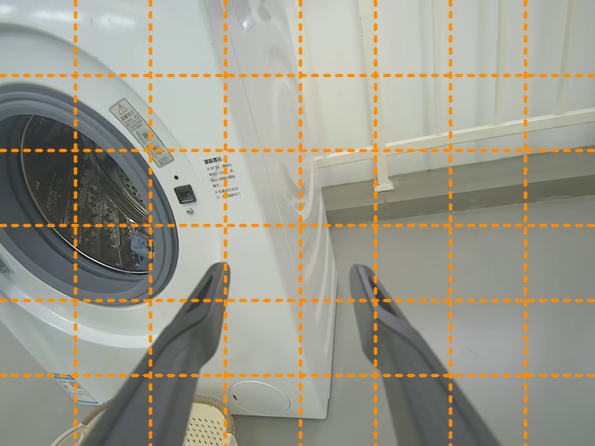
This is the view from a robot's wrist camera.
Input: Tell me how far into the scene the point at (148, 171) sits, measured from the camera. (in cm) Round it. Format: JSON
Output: {"answer_cm": 35}
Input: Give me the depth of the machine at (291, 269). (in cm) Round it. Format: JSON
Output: {"answer_cm": 41}
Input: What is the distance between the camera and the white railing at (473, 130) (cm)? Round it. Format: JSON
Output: {"answer_cm": 106}
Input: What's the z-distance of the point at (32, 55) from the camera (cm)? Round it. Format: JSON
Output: {"answer_cm": 29}
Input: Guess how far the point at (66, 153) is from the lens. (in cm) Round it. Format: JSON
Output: {"answer_cm": 57}
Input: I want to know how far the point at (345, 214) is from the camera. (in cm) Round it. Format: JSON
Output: {"answer_cm": 113}
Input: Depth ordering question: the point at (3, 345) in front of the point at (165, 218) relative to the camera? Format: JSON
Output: {"answer": false}
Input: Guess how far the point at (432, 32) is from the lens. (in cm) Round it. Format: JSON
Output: {"answer_cm": 97}
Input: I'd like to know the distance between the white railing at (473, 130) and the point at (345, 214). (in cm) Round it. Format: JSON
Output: {"answer_cm": 51}
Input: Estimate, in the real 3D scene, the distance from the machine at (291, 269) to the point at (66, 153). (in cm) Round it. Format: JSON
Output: {"answer_cm": 52}
